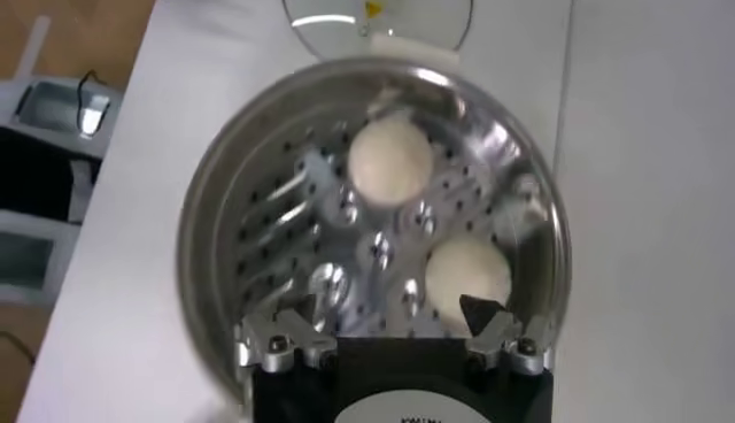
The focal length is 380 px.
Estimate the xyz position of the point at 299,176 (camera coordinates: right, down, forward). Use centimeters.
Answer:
(-6.6, -3.3, 34.3)

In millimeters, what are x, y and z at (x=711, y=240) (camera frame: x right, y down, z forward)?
(516, 42, 566)

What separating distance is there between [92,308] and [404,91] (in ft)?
1.43

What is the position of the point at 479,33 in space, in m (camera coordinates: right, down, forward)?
(0.164, -0.273, 0.570)

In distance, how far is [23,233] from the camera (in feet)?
2.91

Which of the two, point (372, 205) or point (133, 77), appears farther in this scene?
point (133, 77)

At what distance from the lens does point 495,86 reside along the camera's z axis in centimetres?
56.1

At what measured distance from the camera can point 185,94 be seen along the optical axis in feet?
1.62

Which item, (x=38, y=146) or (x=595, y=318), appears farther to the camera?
(x=38, y=146)

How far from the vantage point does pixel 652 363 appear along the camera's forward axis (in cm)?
51.1

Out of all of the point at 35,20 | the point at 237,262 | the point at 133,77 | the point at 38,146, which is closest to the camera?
the point at 237,262

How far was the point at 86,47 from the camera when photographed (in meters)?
1.12

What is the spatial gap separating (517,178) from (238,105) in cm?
36.7

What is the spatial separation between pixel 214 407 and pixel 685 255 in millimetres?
683

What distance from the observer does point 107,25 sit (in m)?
1.14

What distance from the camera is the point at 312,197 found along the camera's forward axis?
0.34m

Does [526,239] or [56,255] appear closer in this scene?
[526,239]

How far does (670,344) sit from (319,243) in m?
0.52

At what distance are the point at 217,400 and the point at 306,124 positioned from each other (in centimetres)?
34.2

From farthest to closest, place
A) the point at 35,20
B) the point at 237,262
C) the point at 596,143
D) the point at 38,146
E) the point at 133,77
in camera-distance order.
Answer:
the point at 35,20 > the point at 38,146 > the point at 596,143 > the point at 133,77 > the point at 237,262

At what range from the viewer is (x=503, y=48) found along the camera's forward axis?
1.879 feet

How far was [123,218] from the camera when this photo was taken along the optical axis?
460 mm

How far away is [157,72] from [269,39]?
153 millimetres
